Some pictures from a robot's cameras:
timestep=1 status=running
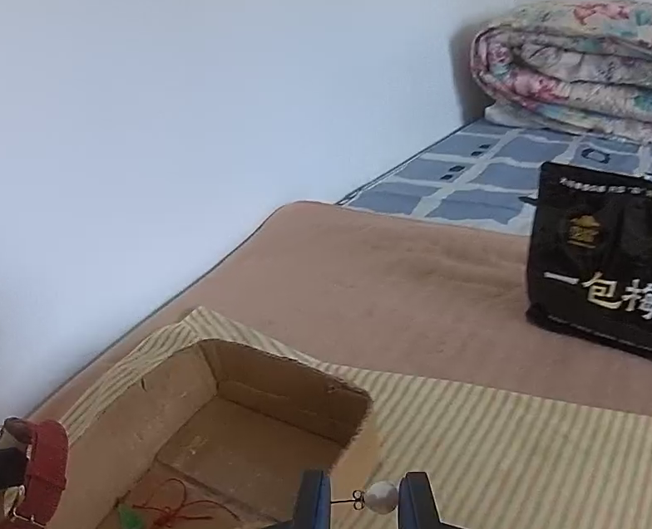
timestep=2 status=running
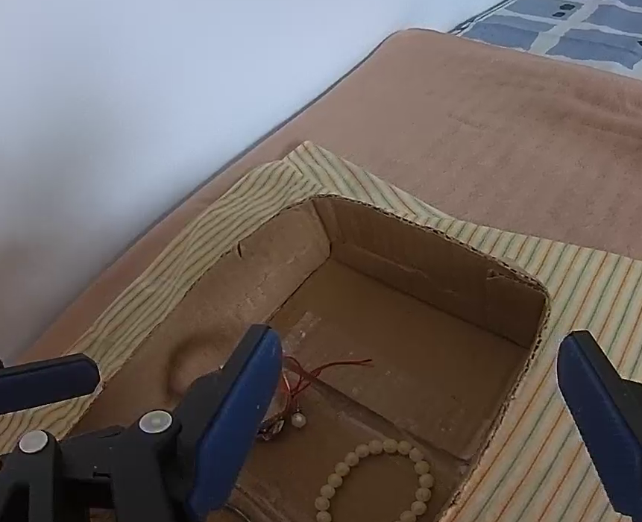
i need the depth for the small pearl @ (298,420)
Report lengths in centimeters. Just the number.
25.1
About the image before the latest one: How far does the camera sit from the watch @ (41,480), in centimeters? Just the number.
17.9
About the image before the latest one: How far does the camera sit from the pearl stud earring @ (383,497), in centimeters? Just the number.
11.4
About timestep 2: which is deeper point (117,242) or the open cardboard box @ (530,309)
point (117,242)
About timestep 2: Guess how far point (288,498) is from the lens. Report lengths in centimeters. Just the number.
22.6
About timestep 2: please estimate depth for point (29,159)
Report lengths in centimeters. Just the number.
32.8
